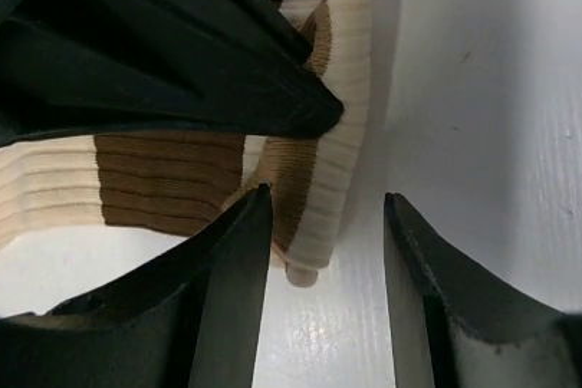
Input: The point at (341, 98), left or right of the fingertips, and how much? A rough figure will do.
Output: right 4 mm
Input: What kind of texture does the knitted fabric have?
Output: Ribbed, with raised parallel ridges
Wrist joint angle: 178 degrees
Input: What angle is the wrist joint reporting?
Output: The wrist joint is reporting an angle of 178 degrees.
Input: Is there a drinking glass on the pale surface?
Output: No, none is visible
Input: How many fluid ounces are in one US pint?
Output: 16 fluid ounces
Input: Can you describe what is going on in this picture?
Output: A piece of ribbed knit fabric in cream and brown lies on a pale, slightly marked surface. Two dark gripper fingers point in from the bottom of the view, and another large black object reaches over the fabric from the upper left.
